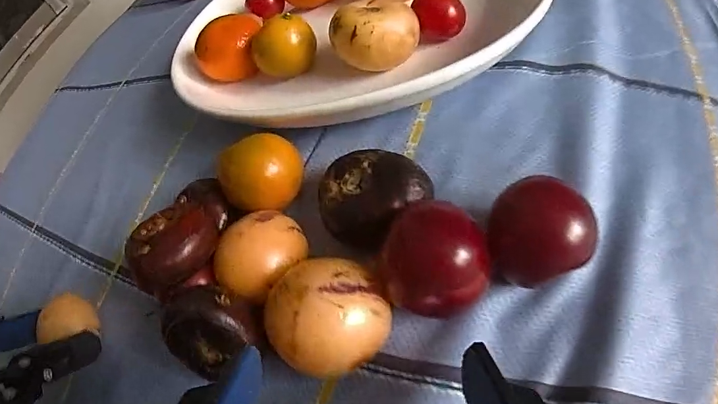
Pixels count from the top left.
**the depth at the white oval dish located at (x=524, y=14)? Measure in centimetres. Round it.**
approximately 17cm

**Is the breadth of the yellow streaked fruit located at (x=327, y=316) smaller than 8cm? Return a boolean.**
true

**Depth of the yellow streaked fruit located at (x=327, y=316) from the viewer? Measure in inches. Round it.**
approximately 5in

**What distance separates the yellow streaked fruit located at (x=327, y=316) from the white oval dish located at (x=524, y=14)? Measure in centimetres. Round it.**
approximately 17cm

